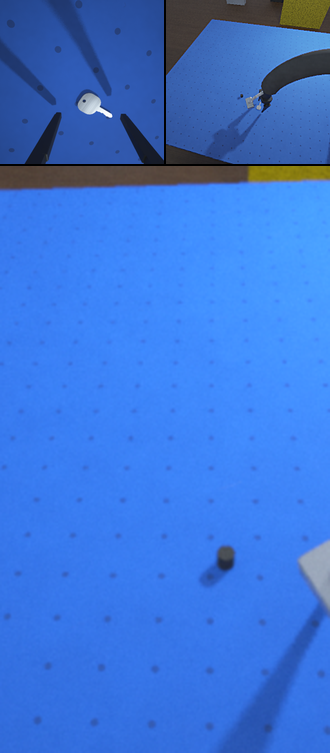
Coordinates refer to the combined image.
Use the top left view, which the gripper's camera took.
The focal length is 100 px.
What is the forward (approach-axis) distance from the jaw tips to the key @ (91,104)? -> 0.012 metres
